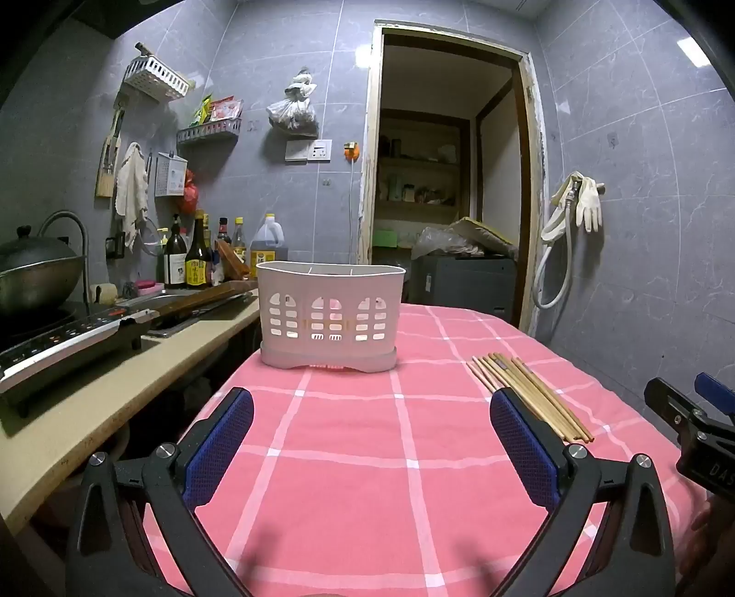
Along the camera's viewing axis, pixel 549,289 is one hundred one centimetres out.
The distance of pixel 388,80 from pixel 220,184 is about one hundred sixty centimetres.
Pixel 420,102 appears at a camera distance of one hundred eighty-eight centimetres.
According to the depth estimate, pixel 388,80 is one hundred sixty-one centimetres from the camera.
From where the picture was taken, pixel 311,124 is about eighty-four centimetres away.
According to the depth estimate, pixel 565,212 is eighty-two centimetres from the camera.
